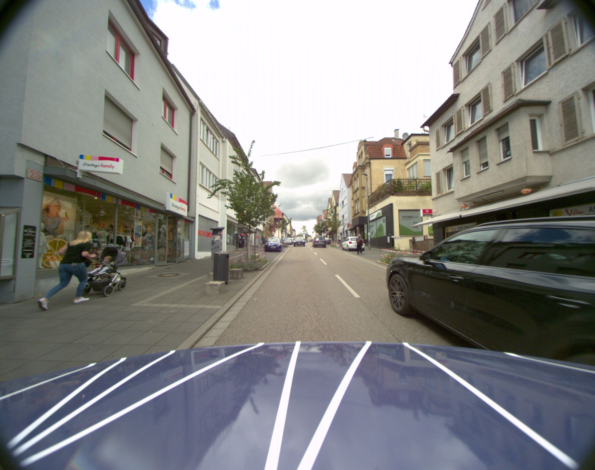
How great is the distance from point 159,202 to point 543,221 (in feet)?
52.5

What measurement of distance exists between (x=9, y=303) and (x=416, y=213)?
24.2 metres

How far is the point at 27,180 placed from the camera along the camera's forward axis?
4.77 metres

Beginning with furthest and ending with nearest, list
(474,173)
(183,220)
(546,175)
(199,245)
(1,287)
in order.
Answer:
(199,245), (183,220), (474,173), (546,175), (1,287)

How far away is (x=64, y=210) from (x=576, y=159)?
16.7 meters

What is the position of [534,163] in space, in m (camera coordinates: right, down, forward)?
(8.52, -2.66, 7.56)

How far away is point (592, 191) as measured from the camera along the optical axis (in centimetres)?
529

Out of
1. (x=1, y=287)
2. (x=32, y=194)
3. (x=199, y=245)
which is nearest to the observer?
(x=1, y=287)

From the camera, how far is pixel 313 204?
45.2m

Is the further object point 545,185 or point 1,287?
point 545,185

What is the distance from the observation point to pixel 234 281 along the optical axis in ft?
24.5

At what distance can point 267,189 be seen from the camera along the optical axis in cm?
1062

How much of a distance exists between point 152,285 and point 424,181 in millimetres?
27319

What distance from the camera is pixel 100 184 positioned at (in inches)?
263

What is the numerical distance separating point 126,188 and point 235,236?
13.7 metres

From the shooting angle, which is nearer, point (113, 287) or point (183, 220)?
point (113, 287)

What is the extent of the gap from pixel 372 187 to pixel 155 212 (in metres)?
24.9

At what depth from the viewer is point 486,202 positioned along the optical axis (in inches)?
389

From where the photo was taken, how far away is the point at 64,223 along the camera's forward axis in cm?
670

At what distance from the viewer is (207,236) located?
594 inches

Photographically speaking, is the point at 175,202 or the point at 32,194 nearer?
the point at 32,194

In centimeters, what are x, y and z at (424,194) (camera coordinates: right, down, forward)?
(1236, -419, 2058)

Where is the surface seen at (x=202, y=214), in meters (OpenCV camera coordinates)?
(-6.48, -1.55, 14.13)
